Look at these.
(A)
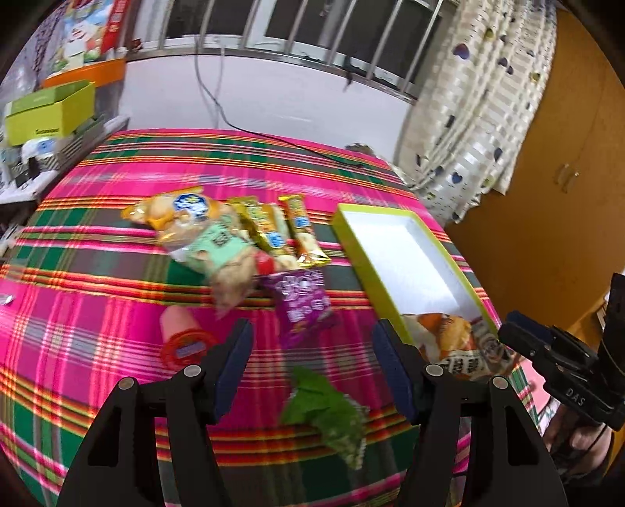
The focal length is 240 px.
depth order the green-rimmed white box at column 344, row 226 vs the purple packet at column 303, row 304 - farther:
green-rimmed white box
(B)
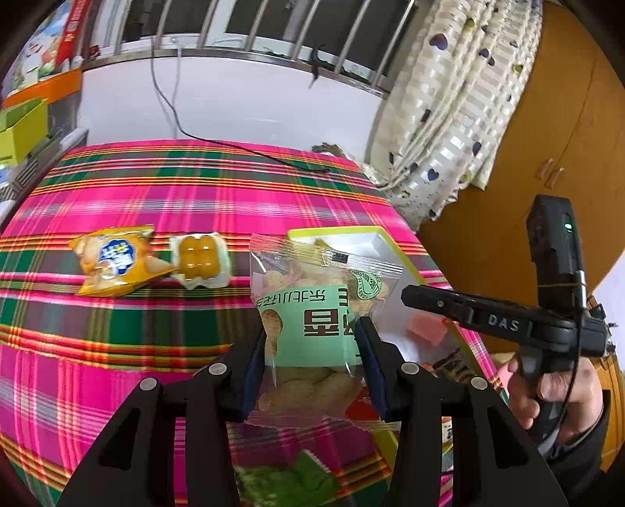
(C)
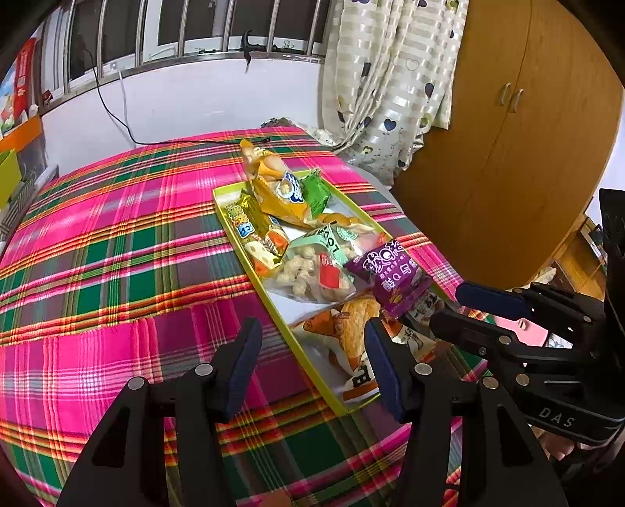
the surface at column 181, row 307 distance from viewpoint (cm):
20.1
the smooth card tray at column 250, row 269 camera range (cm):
20.9
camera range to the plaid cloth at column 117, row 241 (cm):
23.7
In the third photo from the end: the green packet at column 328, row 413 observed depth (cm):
13.3
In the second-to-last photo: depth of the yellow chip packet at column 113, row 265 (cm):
15.6
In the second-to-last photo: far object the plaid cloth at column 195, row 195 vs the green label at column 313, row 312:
plaid cloth
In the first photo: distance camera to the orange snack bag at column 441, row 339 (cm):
18.8
